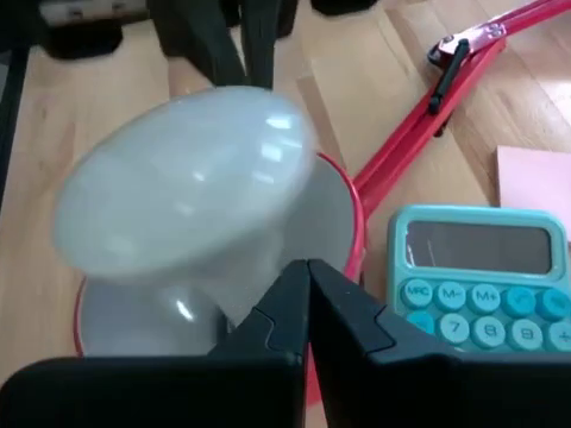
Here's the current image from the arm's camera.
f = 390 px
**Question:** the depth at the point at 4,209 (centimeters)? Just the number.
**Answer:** 33.0

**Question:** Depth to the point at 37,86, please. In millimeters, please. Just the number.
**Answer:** 399

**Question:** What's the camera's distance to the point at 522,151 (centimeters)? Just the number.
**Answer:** 30.4

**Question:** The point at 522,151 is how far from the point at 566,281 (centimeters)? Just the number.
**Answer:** 11.1

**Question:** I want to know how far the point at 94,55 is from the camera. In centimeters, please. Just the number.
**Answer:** 21.0

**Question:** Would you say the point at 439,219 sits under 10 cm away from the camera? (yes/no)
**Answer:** No.

